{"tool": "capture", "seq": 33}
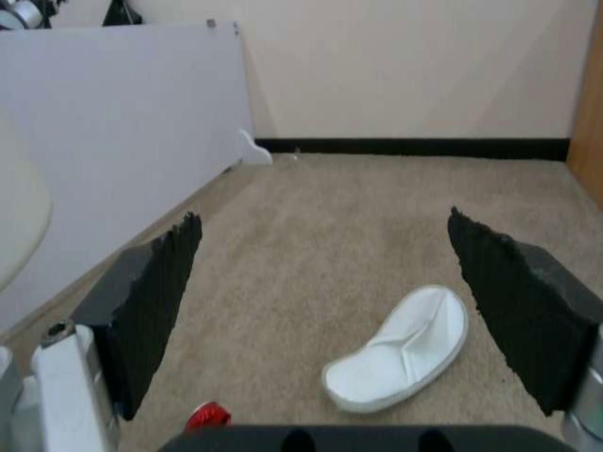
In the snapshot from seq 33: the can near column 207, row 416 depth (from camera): 37.9 centimeters
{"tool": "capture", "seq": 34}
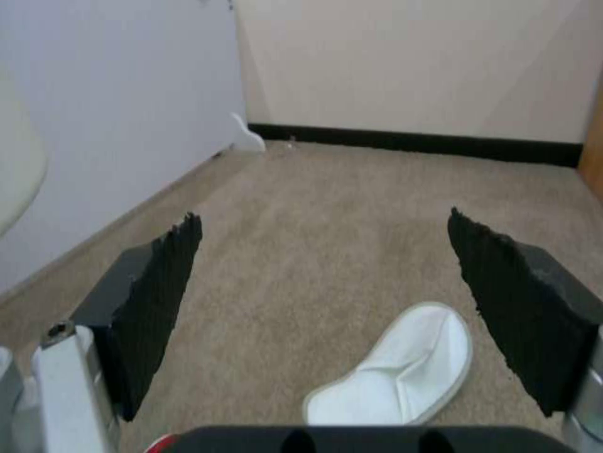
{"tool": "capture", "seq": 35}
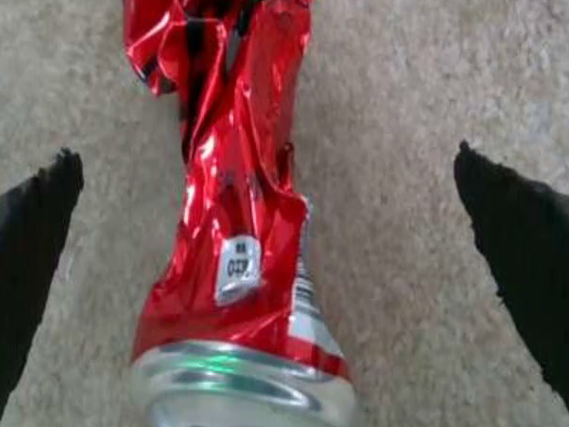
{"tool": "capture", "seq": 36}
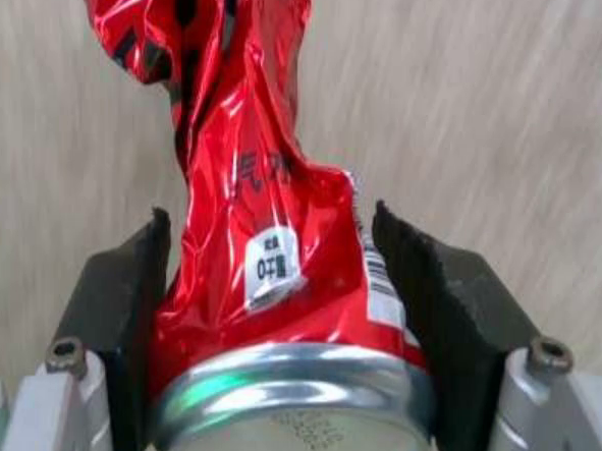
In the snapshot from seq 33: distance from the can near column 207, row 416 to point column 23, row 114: 59.9 centimeters
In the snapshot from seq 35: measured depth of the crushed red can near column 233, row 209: 10.5 centimeters
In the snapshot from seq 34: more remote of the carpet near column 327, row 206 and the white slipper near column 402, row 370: the carpet
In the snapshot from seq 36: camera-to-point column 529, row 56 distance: 20.6 centimeters
